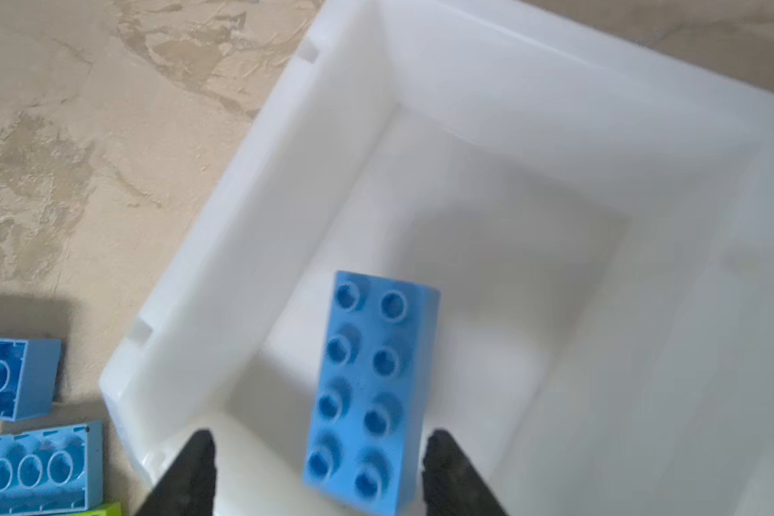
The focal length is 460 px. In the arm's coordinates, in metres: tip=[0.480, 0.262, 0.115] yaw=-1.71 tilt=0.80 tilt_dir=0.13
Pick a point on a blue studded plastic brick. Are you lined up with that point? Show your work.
Blue studded plastic brick: pixel (371, 400)
Where the gripper would land if lowered vertically: (355, 435)
Error right in the image ≈ 0.006 m
Error up in the image ≈ 0.009 m
Image right, in the arm's axes = (cos(yaw), sin(yaw)) = (cos(-1.71), sin(-1.71)) = (-0.139, -0.990)
Image up, in the arm's axes = (-sin(yaw), cos(yaw)) = (0.990, -0.139)
Move = error right · image right + error up · image up = 0.006 · (-0.139, -0.990) + 0.009 · (0.990, -0.139) = (0.008, -0.007) m
Goal = tip + move = (0.480, 0.262) + (0.008, -0.007) = (0.488, 0.255) m
Distance to move = √(0.008² + (-0.007)²) = 0.011 m
Lined up (within 0.02 m)? 0.011 < 0.02, so yes
